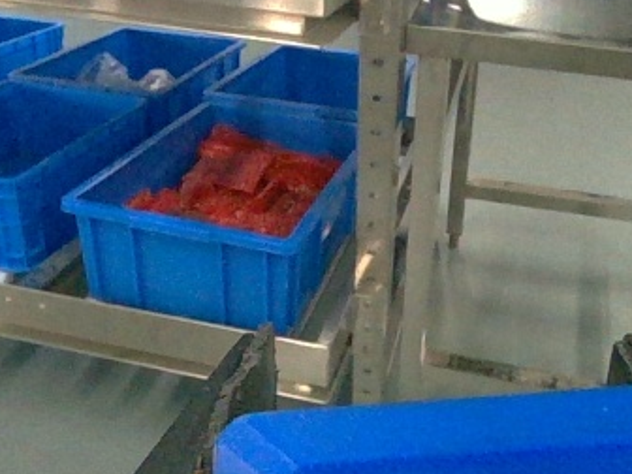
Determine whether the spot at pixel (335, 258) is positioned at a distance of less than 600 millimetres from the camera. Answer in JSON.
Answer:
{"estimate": false}
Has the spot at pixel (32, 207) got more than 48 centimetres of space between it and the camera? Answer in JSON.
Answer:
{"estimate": true}
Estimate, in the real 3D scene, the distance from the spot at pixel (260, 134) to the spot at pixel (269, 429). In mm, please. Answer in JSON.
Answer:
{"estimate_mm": 1410}
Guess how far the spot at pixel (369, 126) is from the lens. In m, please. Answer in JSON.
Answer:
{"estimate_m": 0.962}
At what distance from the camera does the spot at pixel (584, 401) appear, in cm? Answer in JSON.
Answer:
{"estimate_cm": 6.8}
